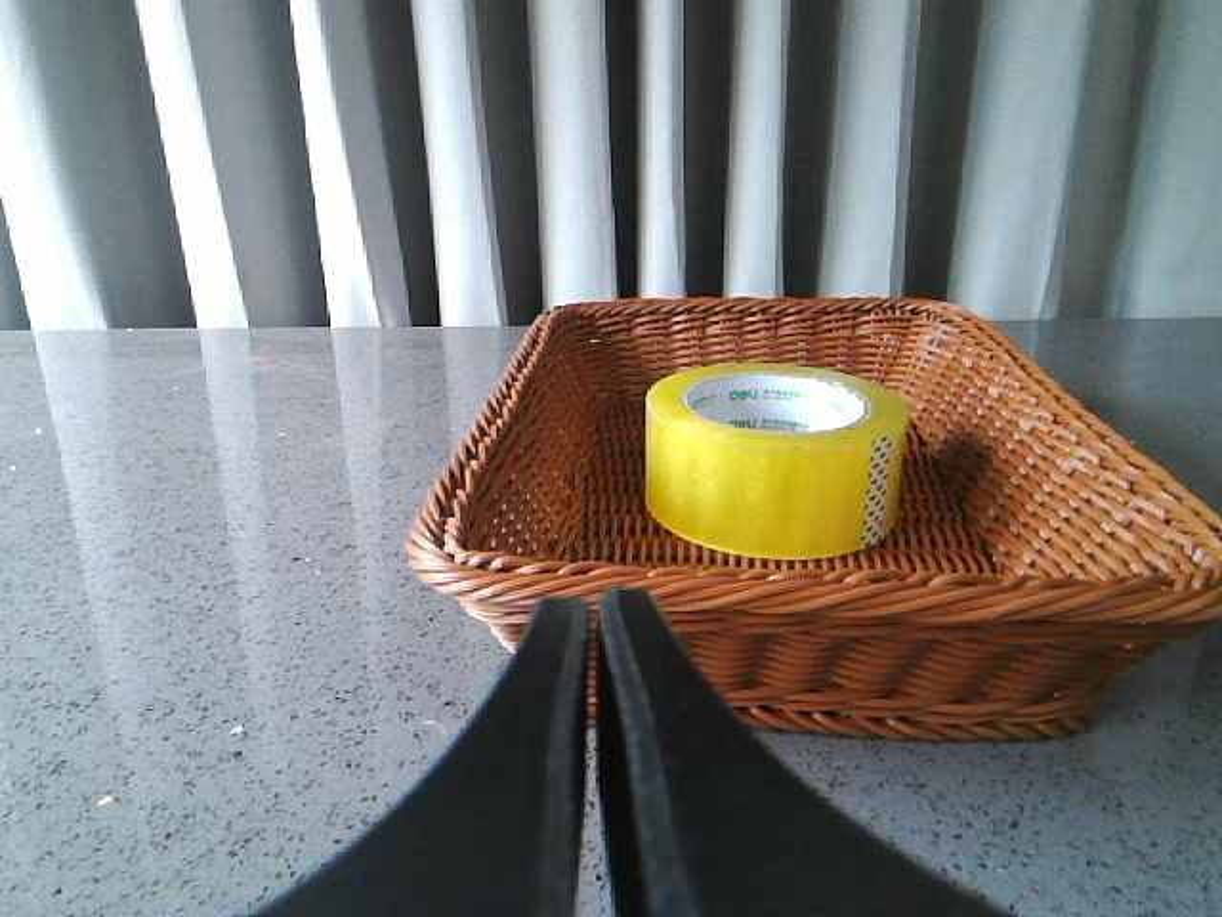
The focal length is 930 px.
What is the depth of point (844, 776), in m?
0.28
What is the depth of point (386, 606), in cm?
37.3
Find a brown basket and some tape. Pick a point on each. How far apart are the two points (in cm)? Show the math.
Brown basket: at (1045, 558), depth ≈ 34.3 cm
Tape: at (774, 459), depth ≈ 36.3 cm
Difference across the image ≈ 10.1 cm
Depth difference = 36.3 − 34.3 = 2.0 cm
Total distance = √(difference across the image² + depth difference²) = √(10.1² + 2.0²) = 10.3 cm
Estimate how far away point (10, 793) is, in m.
0.28
